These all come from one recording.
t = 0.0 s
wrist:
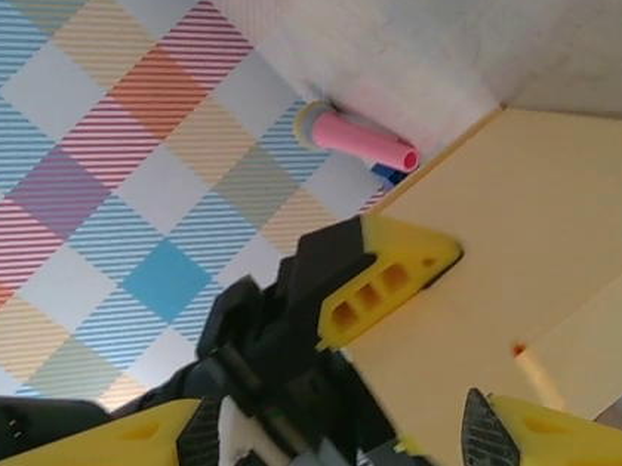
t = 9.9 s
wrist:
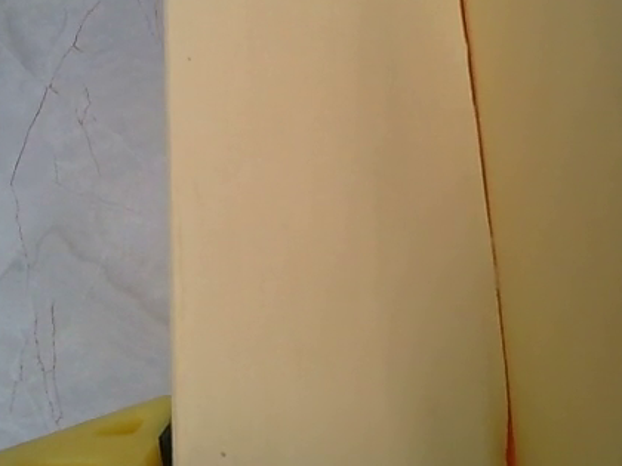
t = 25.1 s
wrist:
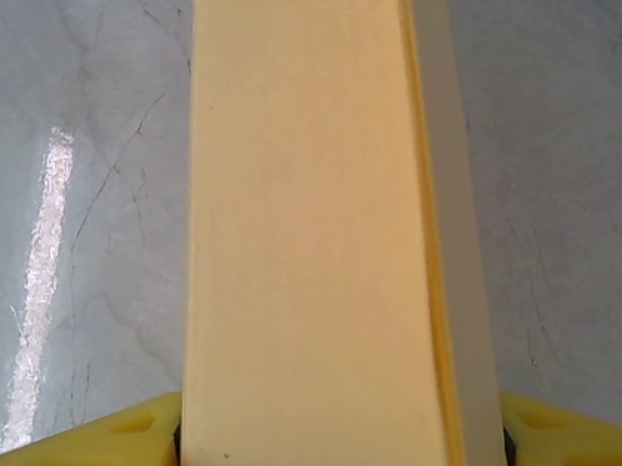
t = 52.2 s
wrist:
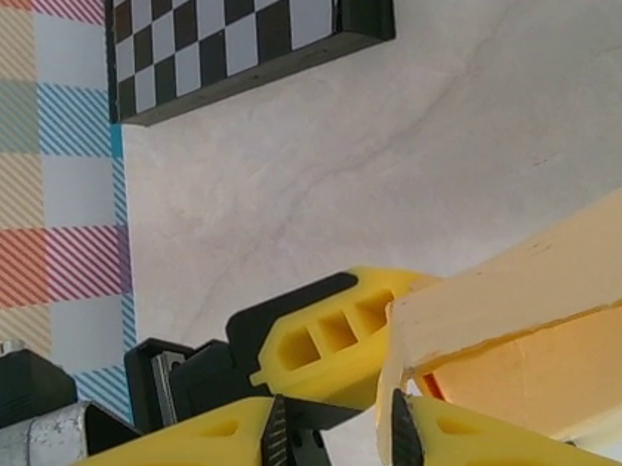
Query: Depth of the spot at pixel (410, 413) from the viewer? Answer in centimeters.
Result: 8.1
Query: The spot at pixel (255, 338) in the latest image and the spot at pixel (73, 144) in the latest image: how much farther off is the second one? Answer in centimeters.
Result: 55.7
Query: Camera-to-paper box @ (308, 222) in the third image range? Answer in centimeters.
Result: 7.7
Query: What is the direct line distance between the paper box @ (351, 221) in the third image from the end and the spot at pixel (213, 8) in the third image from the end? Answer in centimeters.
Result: 3.4
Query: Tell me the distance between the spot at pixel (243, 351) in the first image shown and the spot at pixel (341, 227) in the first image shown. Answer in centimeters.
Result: 6.4
